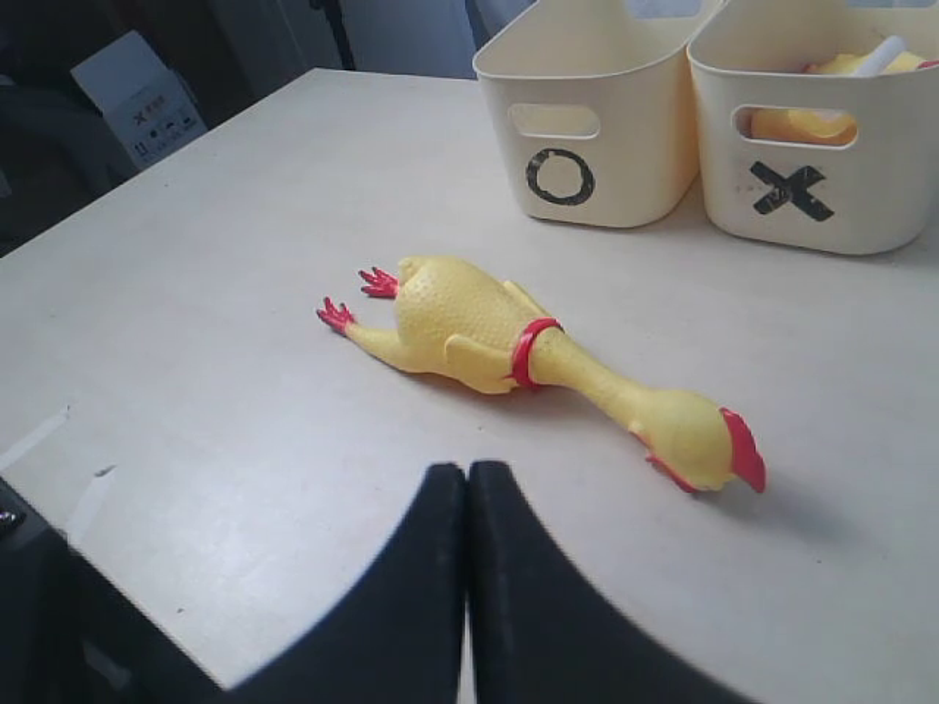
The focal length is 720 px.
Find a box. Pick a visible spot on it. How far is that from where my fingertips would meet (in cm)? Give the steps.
Where the fingertips would meet: at (463, 514), depth ≈ 12.0 cm
Box: at (141, 99), depth ≈ 165.0 cm
Forward = object depth - fingertip depth = 165.0 - 12.0 = 153.0 cm
Right of the fingertips ≈ -73.5 cm
Down from the fingertips ≈ -53.9 cm
Distance = sqrt(forward^2 + right^2 + down^2) = sqrt(153.0^2 + (-73.5)^2 + (-53.9)^2) = 178.1 cm
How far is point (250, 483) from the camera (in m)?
0.502
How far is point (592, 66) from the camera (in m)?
0.755
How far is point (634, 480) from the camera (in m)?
0.427
